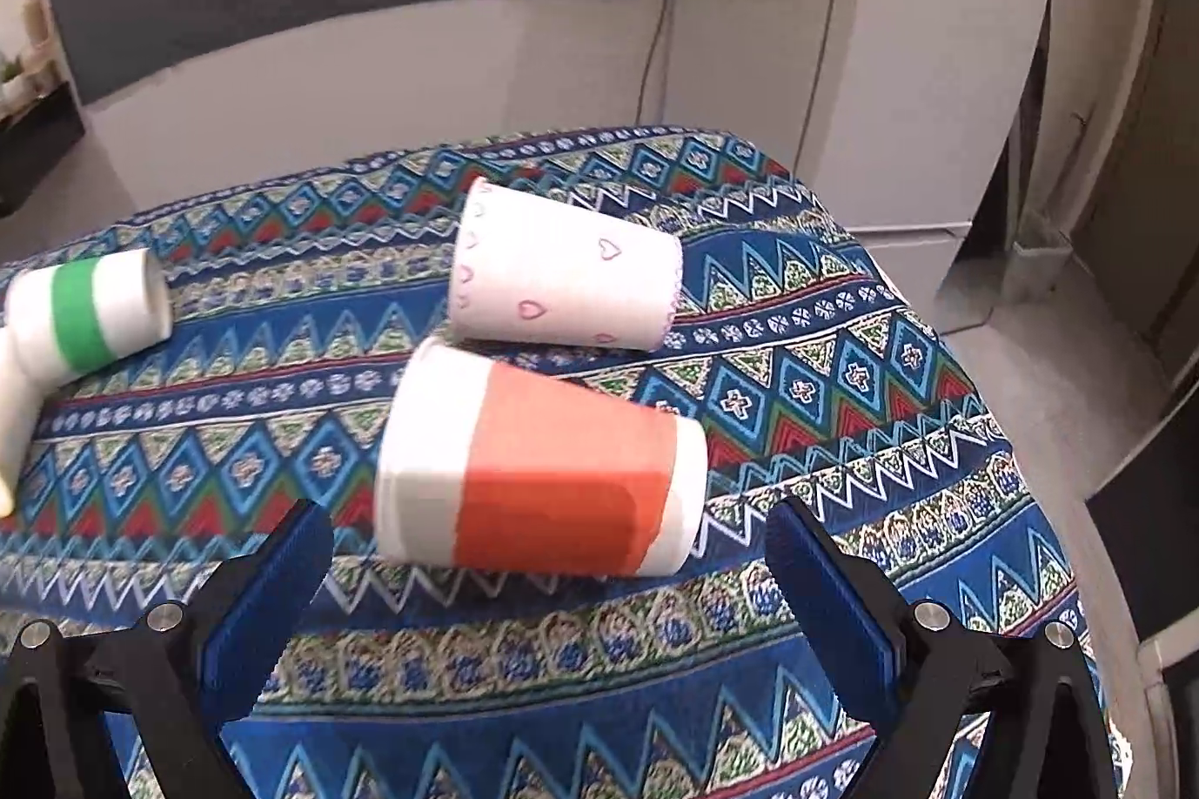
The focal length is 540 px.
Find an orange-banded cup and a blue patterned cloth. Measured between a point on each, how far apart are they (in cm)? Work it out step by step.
Orange-banded cup: at (506, 467), depth ≈ 14.1 cm
Blue patterned cloth: at (444, 739), depth ≈ 13.7 cm
Difference across the image ≈ 9.5 cm
Depth difference = 14.1 - 13.7 = 0.4 cm
Distance = sqrt(difference across the image^2 + depth difference^2) = sqrt(9.5^2 + 0.4^2) = 9.5 cm
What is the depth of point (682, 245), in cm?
29.2
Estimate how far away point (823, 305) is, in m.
0.26
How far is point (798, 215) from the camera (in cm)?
31.4
